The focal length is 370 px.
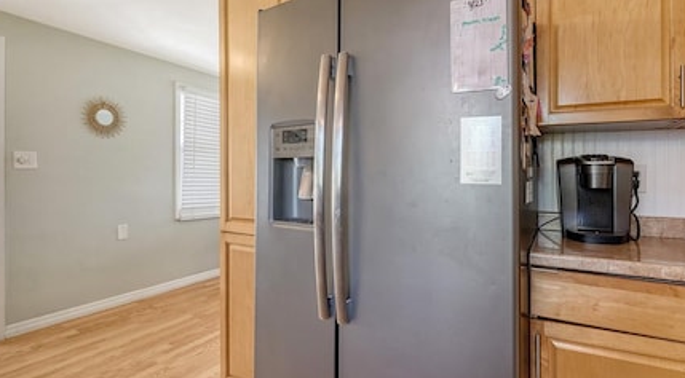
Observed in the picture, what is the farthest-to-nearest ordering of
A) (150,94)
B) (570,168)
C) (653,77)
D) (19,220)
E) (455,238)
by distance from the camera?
(150,94) → (19,220) → (570,168) → (653,77) → (455,238)

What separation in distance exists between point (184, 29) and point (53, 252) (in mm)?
1975

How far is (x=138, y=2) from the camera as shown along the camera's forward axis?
8.00ft

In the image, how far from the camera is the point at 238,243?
73.8 inches

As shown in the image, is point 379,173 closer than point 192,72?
Yes

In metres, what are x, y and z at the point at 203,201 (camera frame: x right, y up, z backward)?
(-1.48, -0.13, -4.03)

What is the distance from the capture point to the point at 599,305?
1.03m

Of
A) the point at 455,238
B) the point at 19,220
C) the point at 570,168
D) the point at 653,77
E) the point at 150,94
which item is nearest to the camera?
the point at 455,238

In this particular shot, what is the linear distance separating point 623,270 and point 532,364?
15.4 inches

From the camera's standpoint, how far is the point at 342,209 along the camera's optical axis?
3.58 feet

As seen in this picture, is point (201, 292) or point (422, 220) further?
point (201, 292)

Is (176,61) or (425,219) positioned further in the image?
(176,61)

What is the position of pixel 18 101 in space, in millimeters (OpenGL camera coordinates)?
(-2277, 625, -2693)

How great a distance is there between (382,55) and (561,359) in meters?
1.05

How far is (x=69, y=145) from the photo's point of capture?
9.79ft

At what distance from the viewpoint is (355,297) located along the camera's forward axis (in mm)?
1116

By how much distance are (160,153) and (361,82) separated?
3.12 metres

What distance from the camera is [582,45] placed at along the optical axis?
4.21 feet

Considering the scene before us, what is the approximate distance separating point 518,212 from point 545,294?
14.4 inches

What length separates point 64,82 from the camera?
2.94 meters

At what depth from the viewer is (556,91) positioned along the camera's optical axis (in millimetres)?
1337

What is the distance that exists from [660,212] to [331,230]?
4.54 ft

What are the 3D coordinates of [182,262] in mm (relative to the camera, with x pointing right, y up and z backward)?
(-1602, -740, -3826)
